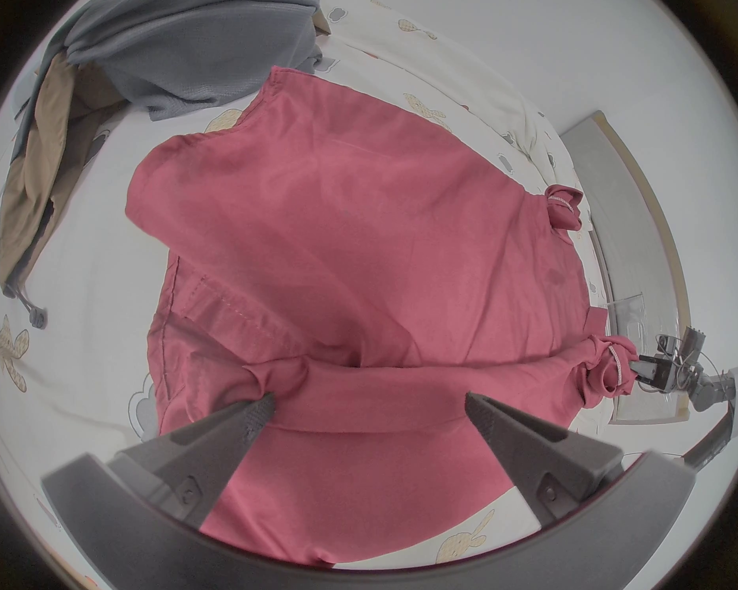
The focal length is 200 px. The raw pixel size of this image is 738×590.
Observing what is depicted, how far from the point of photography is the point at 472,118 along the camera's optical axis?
294 millimetres

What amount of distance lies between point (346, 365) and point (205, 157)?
0.159 metres

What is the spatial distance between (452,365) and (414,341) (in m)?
0.034

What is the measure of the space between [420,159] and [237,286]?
161 millimetres

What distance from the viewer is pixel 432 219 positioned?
0.467 ft

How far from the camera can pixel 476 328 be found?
139 millimetres

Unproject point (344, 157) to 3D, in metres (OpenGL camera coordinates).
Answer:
(-0.017, 0.100, -0.132)

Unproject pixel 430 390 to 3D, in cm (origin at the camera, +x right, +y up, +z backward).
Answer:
(3.7, -5.7, -11.3)

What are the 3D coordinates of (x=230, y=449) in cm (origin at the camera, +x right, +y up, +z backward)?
(-5.0, -5.6, -5.4)

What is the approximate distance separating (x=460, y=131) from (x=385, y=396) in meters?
0.358

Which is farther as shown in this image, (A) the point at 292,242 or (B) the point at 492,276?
(B) the point at 492,276

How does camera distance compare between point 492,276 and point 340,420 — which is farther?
point 492,276

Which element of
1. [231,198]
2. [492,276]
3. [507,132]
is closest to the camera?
[231,198]

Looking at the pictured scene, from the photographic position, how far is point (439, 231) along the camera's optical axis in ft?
0.467

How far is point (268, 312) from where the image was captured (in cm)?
9.6

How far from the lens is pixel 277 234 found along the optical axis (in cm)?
10.6

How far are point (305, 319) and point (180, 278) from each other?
69 millimetres

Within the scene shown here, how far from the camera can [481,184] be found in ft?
0.563

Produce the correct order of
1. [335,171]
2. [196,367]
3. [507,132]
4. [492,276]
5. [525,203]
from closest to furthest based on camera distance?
[196,367], [335,171], [492,276], [525,203], [507,132]

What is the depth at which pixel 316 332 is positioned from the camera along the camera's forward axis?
10.2cm

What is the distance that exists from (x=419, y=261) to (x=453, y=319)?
0.149 feet

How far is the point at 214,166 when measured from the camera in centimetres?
9.7

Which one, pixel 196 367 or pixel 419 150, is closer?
pixel 196 367
